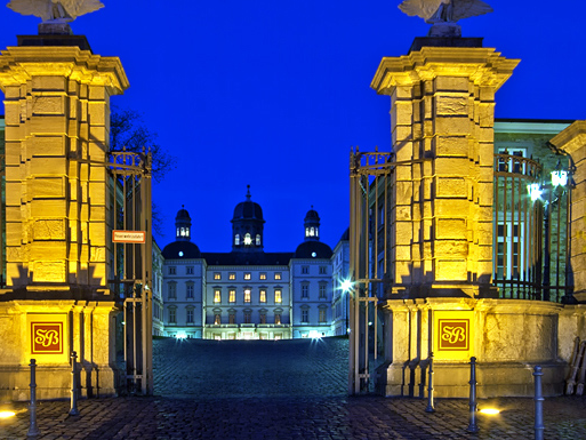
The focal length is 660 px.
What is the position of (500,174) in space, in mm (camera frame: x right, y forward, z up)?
(3996, 13103, 876)

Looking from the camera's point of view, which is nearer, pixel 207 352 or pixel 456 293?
pixel 456 293

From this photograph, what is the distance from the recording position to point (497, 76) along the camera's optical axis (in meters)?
12.6

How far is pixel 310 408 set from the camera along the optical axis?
1073 cm

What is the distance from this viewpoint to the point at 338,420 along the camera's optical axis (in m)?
9.68

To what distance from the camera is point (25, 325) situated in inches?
443

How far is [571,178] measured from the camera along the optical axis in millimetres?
13667

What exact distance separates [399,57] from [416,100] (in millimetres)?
851

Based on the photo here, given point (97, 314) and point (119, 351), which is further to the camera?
point (119, 351)

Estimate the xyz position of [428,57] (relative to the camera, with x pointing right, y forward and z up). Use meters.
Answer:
(2.41, 12.08, 2.90)

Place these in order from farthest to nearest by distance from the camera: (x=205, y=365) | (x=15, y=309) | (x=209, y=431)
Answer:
(x=205, y=365) > (x=15, y=309) > (x=209, y=431)

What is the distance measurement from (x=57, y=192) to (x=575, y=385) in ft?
33.2

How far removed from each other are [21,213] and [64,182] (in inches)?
42.1

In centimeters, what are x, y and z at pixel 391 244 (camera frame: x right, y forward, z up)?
(216, 1484, -54)

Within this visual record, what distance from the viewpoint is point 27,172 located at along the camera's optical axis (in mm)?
11701

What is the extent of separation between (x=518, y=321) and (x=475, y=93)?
426cm

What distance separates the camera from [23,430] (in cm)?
855

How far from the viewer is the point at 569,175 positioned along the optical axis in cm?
1375

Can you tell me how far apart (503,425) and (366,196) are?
4968 millimetres

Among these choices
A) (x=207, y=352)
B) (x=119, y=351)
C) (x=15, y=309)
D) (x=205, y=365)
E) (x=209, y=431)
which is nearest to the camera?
(x=209, y=431)

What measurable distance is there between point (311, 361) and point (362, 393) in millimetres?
12022

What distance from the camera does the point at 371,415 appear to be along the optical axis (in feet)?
33.0

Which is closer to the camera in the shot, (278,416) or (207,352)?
(278,416)
